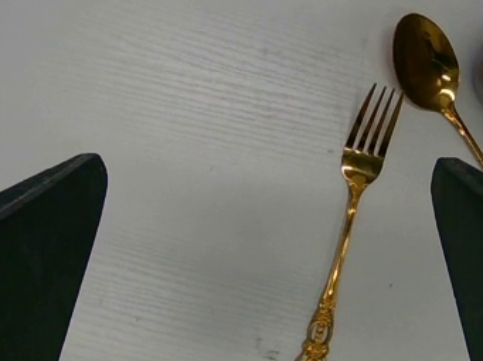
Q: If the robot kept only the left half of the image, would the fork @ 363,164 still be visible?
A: no
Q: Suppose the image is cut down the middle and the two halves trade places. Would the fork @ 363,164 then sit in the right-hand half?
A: no
